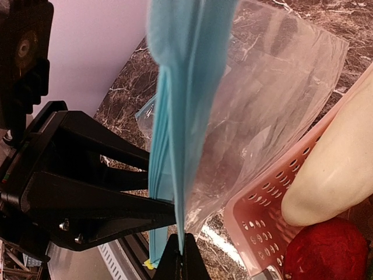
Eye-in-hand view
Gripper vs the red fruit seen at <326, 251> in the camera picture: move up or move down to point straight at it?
Down.
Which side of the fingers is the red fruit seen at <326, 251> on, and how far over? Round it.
Right: 10 centimetres.
